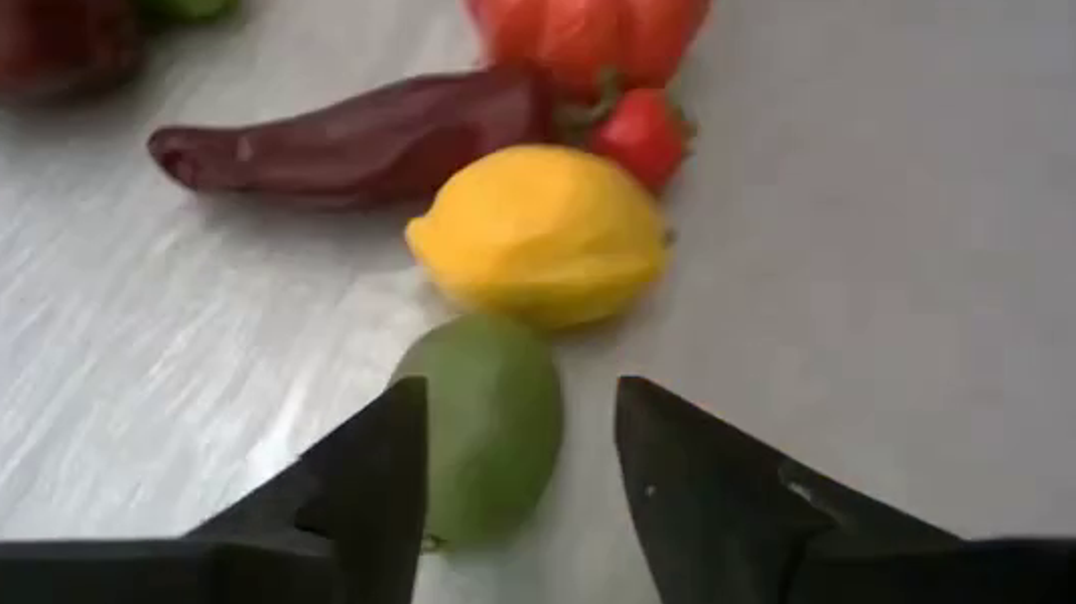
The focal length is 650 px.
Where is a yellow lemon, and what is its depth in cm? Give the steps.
Location: (539, 236)
Opposite edges: (467, 165), (617, 314)
Apparent size = √((617 − 467)² + (314 − 165)²) = 211 px
Actual size ≈ 5.7 cm
Depth = focal length × actual size ÷ apparent size = 650 × 5.7 ÷ 211 = 17.6 cm
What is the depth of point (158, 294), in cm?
20.8
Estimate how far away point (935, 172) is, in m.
0.228
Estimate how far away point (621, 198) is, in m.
0.173
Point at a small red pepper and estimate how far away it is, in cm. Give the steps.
Location: (641, 135)
Opposite edges: (615, 110), (682, 158)
Apparent size = √((682 − 615)² + (158 − 110)²) = 82 px
Actual size ≈ 2.5 cm
Depth = focal length × actual size ÷ apparent size = 650 × 2.5 ÷ 82 = 19.8 cm
